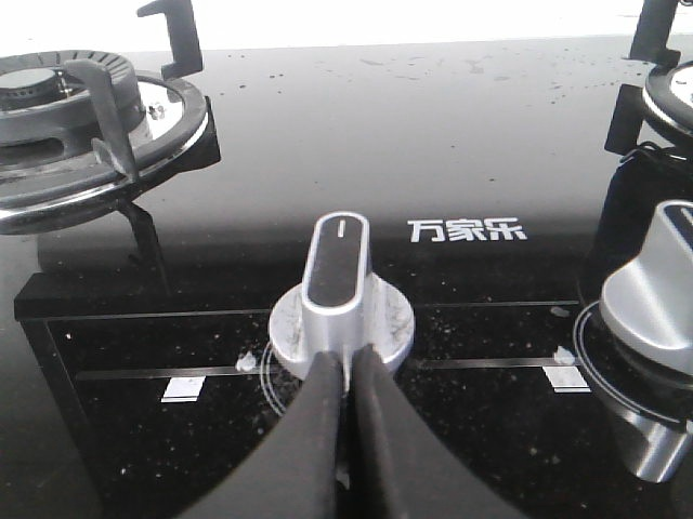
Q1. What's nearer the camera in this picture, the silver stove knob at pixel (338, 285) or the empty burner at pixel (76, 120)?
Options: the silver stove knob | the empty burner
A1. the silver stove knob

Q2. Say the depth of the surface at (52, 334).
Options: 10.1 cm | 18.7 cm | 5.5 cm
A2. 18.7 cm

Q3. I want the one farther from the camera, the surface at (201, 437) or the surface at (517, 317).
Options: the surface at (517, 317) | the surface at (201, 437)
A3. the surface at (517, 317)

